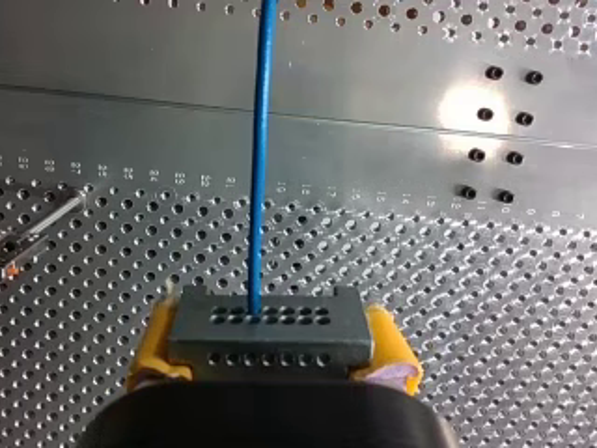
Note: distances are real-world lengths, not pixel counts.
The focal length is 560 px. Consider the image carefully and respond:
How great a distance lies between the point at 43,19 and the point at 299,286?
279mm

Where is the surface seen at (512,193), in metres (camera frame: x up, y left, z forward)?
(0.024, -0.166, 0.452)

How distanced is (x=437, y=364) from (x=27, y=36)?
420 mm

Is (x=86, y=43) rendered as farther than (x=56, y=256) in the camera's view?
No

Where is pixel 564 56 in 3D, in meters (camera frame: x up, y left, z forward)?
(0.122, -0.195, 0.431)

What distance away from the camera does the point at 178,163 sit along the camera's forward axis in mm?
433

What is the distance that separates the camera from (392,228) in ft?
1.506

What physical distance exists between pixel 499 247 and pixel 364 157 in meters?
0.135

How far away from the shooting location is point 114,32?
0.404 m

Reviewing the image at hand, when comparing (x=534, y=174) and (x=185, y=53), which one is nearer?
(x=185, y=53)

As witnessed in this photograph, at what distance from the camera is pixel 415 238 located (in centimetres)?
46.2

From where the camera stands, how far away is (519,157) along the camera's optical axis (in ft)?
1.458

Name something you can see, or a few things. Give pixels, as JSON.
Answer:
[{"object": "grey perforated connector", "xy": [271, 323]}, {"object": "blue cable", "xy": [262, 140]}]

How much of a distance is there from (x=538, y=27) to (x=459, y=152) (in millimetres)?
102

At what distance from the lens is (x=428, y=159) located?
445mm

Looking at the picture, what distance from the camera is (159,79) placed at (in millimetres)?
415

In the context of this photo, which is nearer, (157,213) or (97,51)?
(97,51)

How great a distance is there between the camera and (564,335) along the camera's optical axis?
1.626 feet
